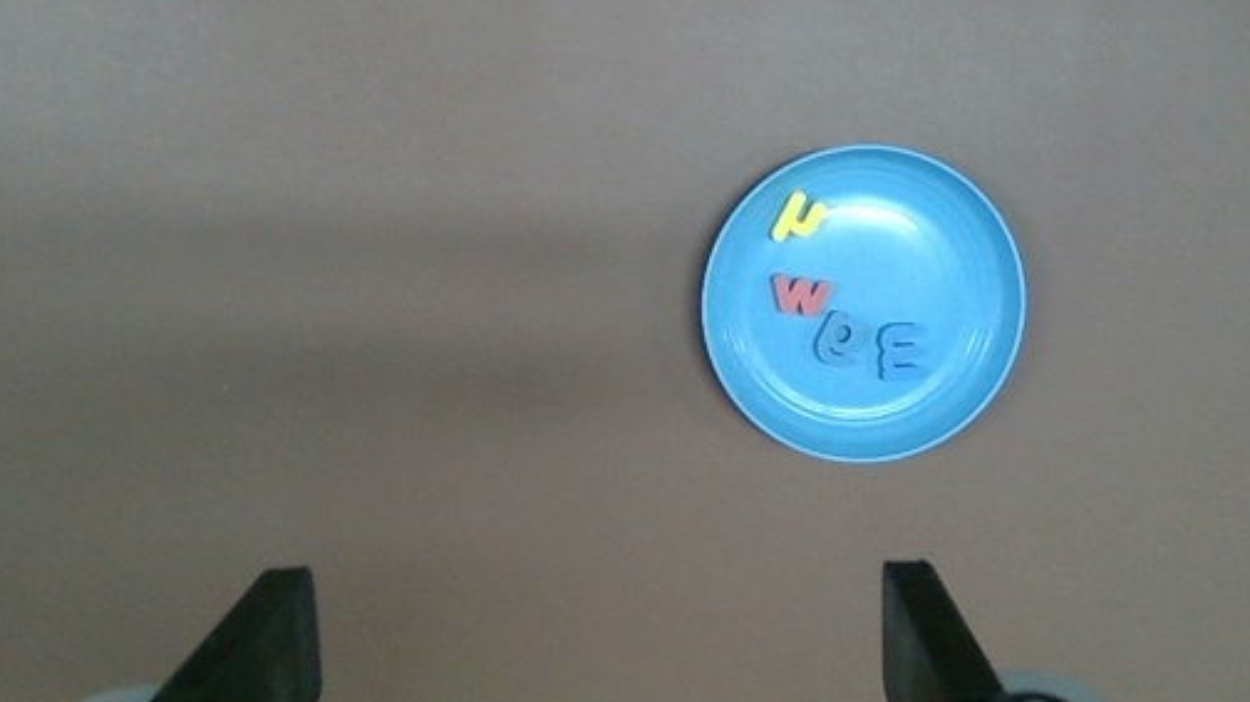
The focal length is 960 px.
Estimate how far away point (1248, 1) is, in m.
0.591
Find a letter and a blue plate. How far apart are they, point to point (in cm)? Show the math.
Letter: pixel (794, 222), depth ≈ 60.2 cm
Blue plate: pixel (866, 271), depth ≈ 60.7 cm
Difference across the image ≈ 5.6 cm
Depth difference = 60.7 - 60.2 = 0.5 cm
Straight-line distance = √(difference across the image² + depth difference²) = √(5.6² + 0.5²) = 5.6 cm
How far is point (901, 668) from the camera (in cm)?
13.7
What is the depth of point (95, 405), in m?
0.628
